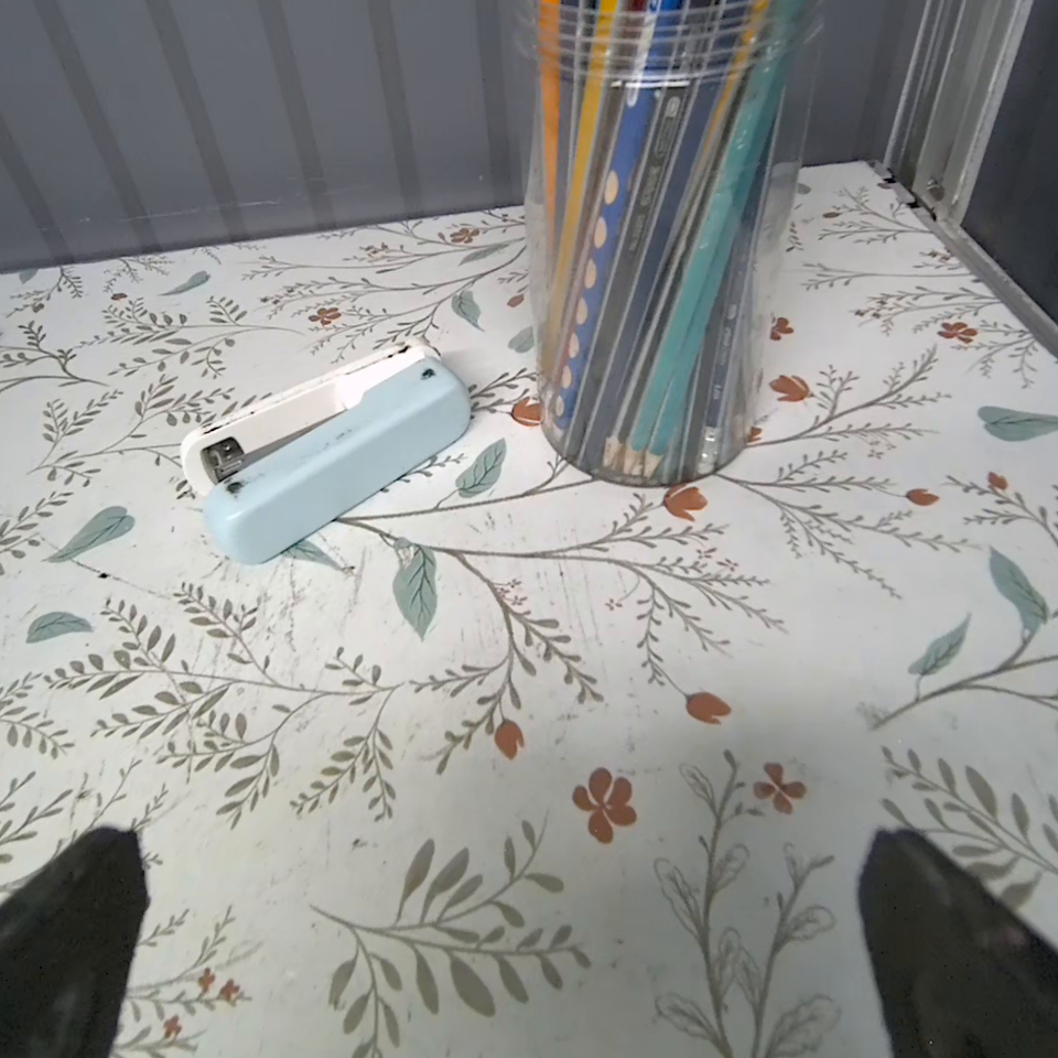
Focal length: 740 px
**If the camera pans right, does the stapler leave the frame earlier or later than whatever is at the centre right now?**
Earlier

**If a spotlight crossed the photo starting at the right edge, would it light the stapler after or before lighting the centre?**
After

